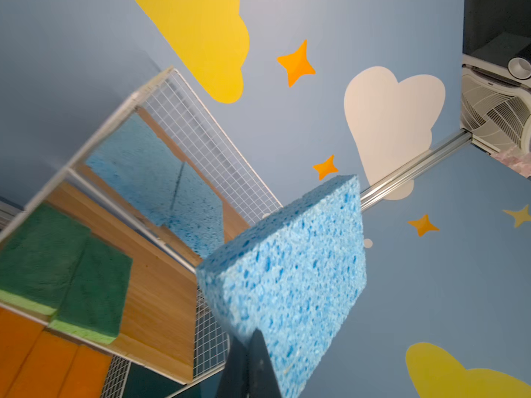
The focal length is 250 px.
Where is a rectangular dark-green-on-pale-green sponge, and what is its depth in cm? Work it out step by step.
Pixel: (87, 317)
Opposite edges: (71, 282), (123, 306)
Size in pixels = √((123 − 71)² + (306 − 282)²) = 57 px
Actual size ≈ 6.8 cm
Distance = focal length × actual size ÷ size in pixels = 250 × 6.8 ÷ 57 = 29.8 cm
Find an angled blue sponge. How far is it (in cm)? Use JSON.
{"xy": [196, 212], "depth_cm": 27.4}
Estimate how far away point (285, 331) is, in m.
0.101
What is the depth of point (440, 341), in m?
0.492
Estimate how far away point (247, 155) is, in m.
0.519
